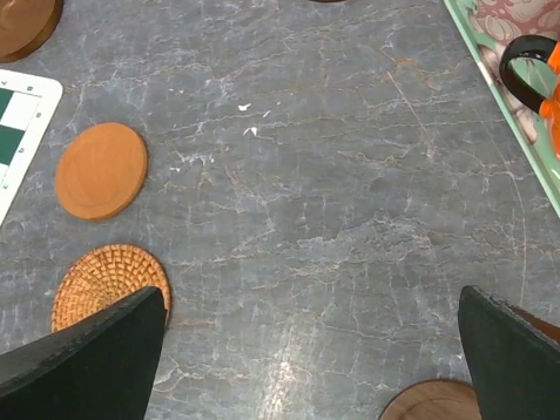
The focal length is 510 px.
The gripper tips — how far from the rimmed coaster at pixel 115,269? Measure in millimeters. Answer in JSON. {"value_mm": 305}
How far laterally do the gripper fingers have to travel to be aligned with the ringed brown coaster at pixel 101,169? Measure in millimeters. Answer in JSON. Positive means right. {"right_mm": -185}
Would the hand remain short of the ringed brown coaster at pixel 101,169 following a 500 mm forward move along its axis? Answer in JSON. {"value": false}
